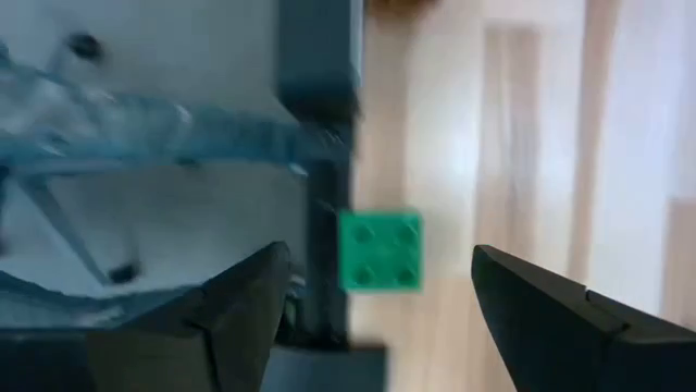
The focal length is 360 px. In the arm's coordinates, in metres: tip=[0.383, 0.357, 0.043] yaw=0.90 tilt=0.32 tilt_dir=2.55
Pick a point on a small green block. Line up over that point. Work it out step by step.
Small green block: pixel (378, 250)
Where the gripper would land: (377, 242)
Offset right in the picture ≈ 0.001 m
Offset up in the picture ≈ -0.003 m
Picture right, in the arm's axes = (cos(yaw), sin(yaw)) = (cos(0.90), sin(0.90)) = (0.622, 0.783)
Picture up, in the arm's axes = (-sin(yaw), cos(yaw)) = (-0.783, 0.622)
Move = offset right × picture right + offset up × picture up = 0.001 × (0.622, 0.783) + (-0.003) × (-0.783, 0.622) = (0.003, -0.001) m
Target = tip + move = (0.383, 0.357) + (0.003, -0.001) = (0.386, 0.356) m
Length of the move = √(0.003² + (-0.001)²) = 0.003 m
Lined up before moving (within 0.02 m)? 0.003 < 0.02, so yes
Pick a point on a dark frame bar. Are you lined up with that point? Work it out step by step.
Dark frame bar: pixel (326, 218)
Where the gripper would land: (377, 242)
Offset right in the picture ≈ -0.022 m
Offset up in the picture ≈ 0.008 m
Picture right, in the arm's axes = (cos(yaw), sin(yaw)) = (cos(0.90), sin(0.90)) = (0.622, 0.783)
Picture up, in the arm's axes = (-sin(yaw), cos(yaw)) = (-0.783, 0.622)
Move = offset right × picture right + offset up × picture up = -0.022 × (0.622, 0.783) + 0.008 × (-0.783, 0.622) = (-0.020, -0.012) m
Target = tip + move = (0.383, 0.357) + (-0.020, -0.012) = (0.363, 0.345) m
Length of the move = √((-0.020)² + (-0.012)²) = 0.023 m
Lined up (within 0.02 m)? 0.023 ≥ 0.02, so no
